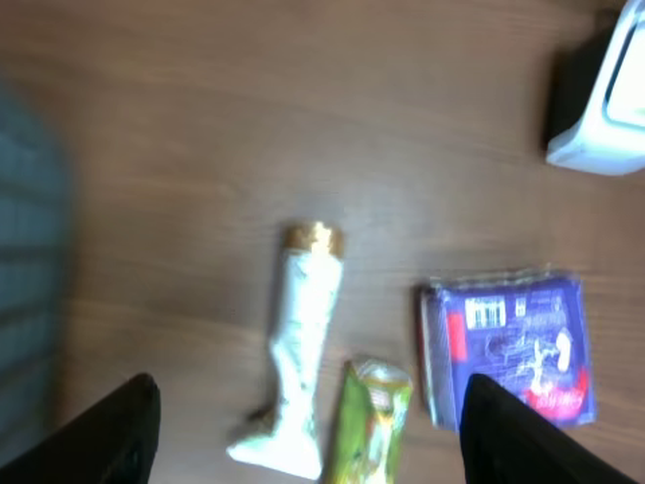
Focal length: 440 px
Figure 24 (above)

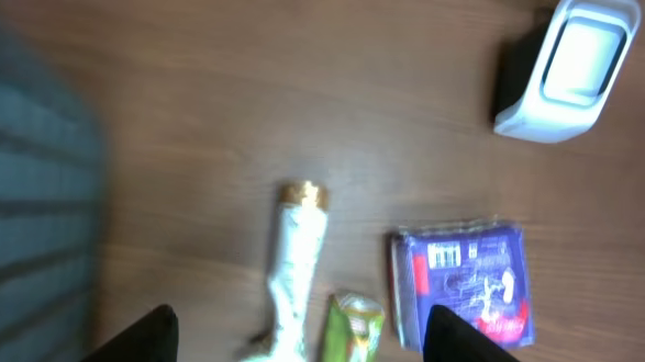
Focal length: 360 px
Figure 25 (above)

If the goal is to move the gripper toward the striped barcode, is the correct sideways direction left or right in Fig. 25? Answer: right
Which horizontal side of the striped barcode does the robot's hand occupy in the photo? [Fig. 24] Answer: left
